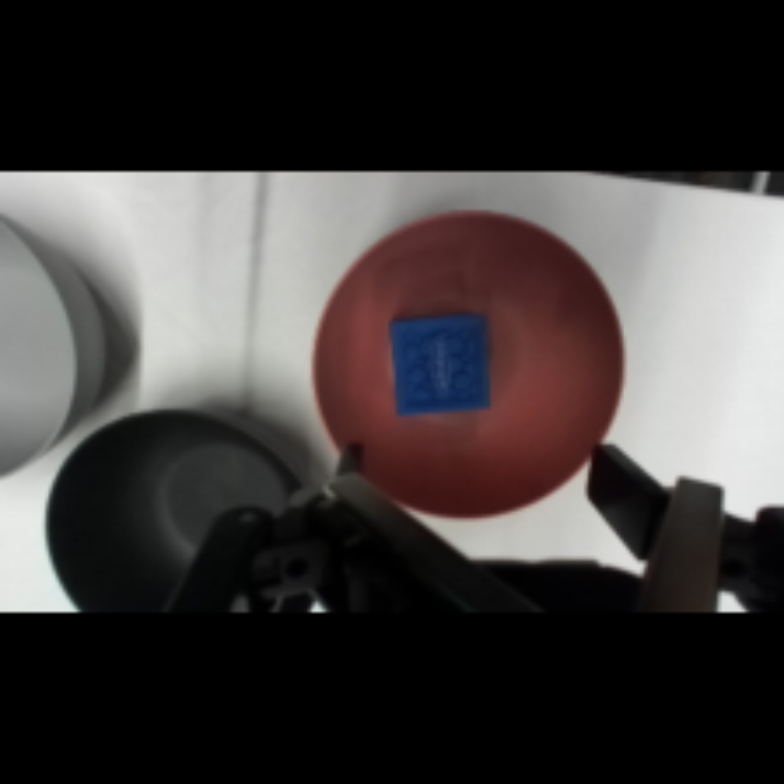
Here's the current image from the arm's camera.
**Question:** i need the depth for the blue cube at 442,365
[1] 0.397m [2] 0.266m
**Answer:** 2

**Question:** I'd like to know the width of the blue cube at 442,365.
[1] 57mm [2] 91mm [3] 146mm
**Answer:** 1

